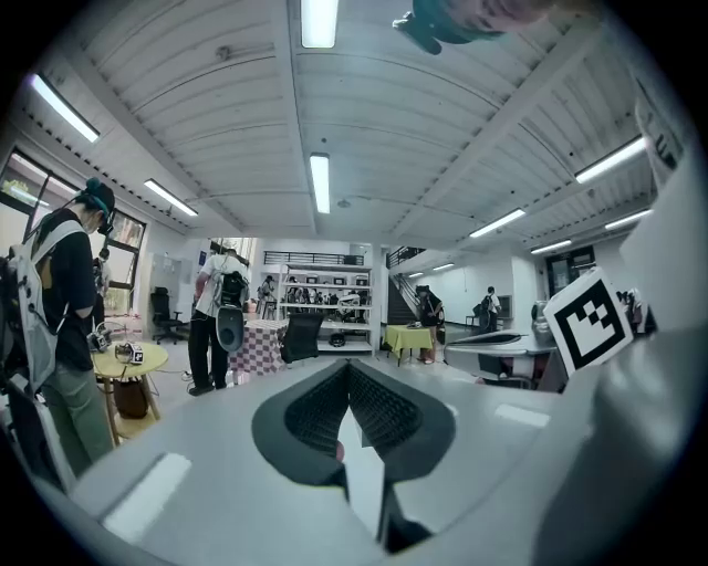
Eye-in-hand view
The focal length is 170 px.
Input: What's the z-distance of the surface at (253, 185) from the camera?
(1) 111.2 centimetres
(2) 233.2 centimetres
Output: 2
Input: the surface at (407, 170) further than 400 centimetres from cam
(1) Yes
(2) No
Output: 2
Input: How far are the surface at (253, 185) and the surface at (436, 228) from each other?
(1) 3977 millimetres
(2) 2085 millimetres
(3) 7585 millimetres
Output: 1
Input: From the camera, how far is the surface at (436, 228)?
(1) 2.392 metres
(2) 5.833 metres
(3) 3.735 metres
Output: 3
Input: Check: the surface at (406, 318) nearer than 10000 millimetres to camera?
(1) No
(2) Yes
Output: 2
